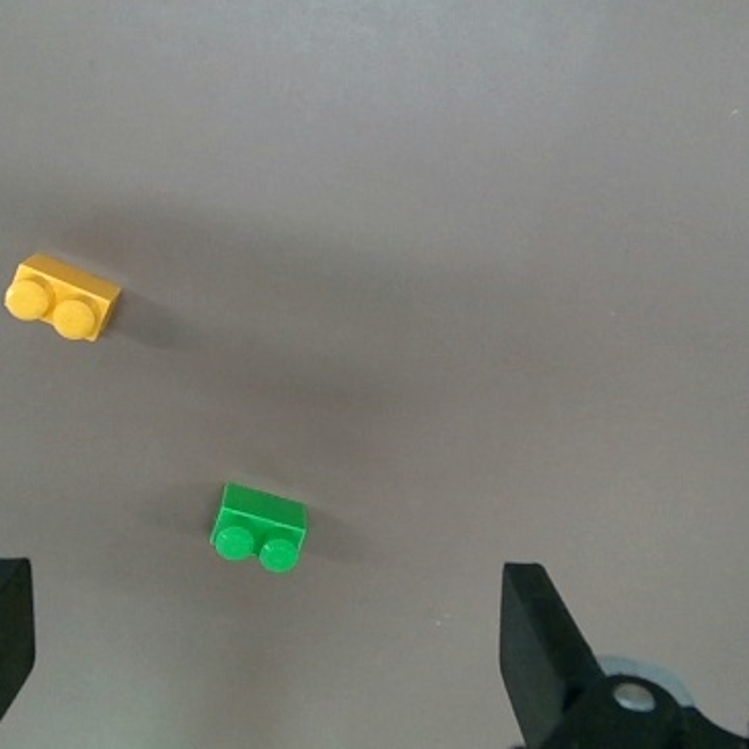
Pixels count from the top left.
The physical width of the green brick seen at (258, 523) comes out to 6 cm.
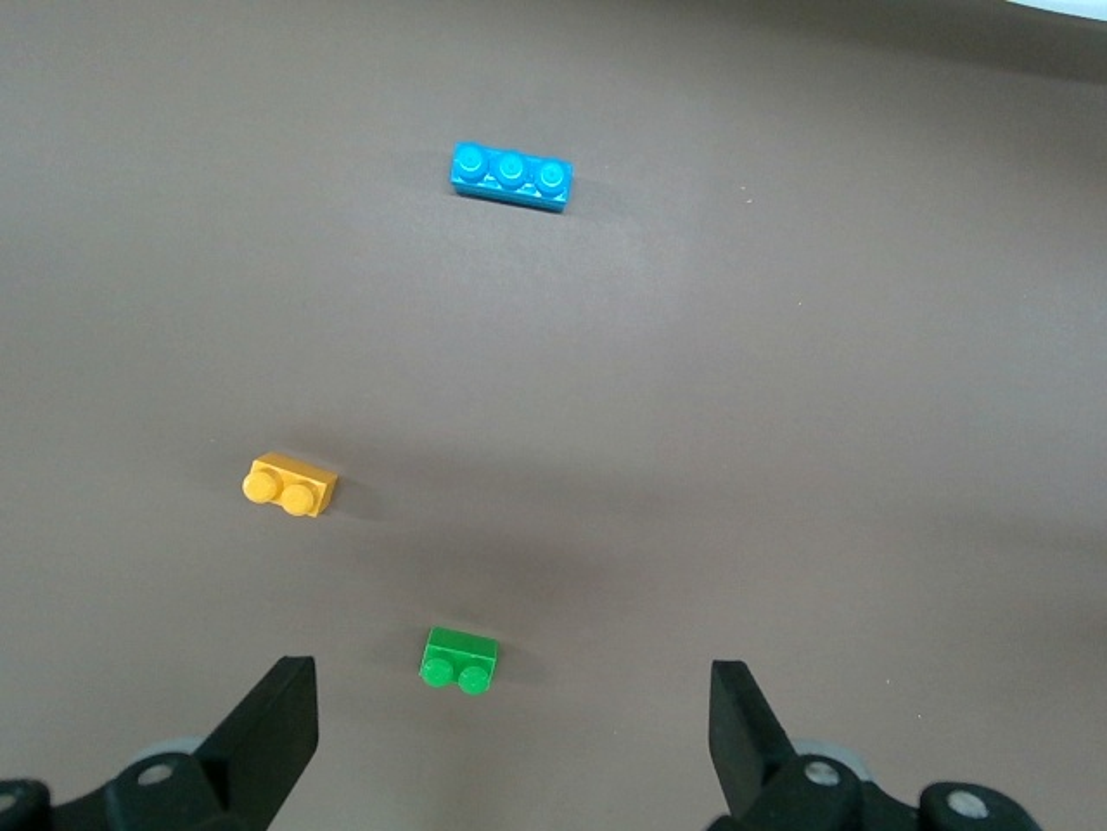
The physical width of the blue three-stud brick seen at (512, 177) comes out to 4 cm.
